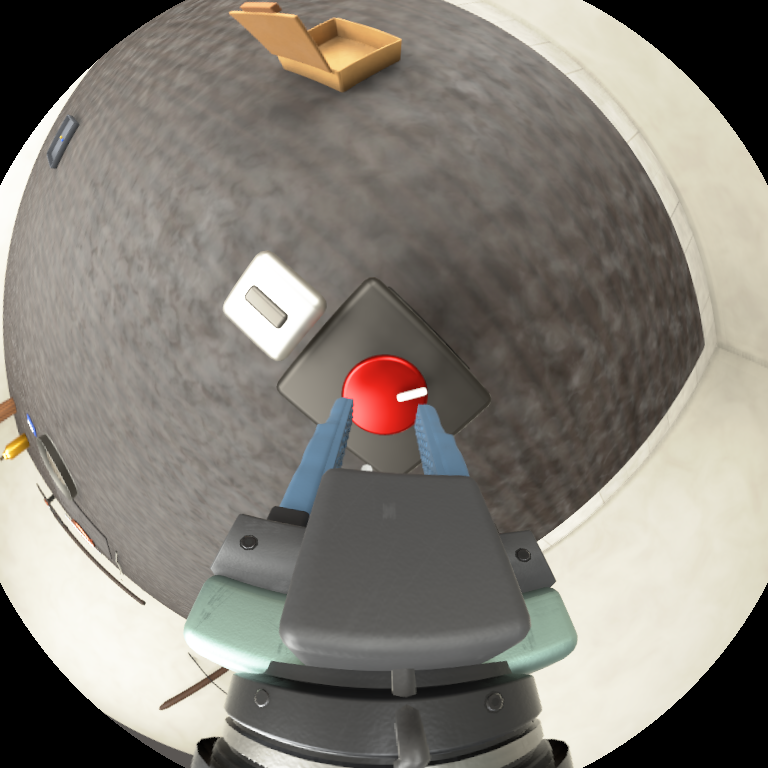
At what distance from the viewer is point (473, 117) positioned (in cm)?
20.6

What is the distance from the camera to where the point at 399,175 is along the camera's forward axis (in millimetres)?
246

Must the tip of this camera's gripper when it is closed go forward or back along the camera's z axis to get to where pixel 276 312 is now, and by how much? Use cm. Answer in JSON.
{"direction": "back", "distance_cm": 2.1}

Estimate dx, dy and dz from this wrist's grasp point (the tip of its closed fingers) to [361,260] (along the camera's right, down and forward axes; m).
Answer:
(-0.027, -0.165, 0.117)

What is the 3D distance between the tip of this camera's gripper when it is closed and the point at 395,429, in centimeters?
3.9

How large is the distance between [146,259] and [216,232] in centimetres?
16.1

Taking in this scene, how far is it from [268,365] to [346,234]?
0.20 m

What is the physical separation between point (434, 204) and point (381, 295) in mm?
189

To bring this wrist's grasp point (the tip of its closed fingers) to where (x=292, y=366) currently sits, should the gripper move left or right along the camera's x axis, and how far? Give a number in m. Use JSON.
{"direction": "left", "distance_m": 0.071}

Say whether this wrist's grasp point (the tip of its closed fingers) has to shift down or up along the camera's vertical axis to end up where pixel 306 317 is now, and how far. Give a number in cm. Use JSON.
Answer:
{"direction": "up", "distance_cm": 5.9}

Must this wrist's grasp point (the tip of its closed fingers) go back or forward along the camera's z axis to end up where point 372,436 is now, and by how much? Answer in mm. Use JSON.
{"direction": "forward", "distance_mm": 41}

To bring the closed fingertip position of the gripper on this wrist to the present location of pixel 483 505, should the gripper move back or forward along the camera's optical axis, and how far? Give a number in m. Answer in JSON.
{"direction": "back", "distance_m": 0.127}

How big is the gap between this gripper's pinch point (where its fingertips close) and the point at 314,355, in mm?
68

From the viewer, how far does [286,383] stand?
0.19m

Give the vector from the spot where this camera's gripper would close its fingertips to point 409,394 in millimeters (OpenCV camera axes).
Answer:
(18, -11, 16)

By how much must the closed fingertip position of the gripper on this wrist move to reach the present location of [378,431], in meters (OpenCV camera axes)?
(-0.005, 0.018, 0.035)

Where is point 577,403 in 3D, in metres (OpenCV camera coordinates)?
(0.318, 0.032, 0.346)

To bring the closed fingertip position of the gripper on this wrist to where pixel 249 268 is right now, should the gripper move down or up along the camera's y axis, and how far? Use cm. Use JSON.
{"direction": "up", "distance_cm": 9.2}

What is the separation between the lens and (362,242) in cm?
27.7

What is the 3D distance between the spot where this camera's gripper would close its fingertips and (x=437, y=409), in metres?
0.05
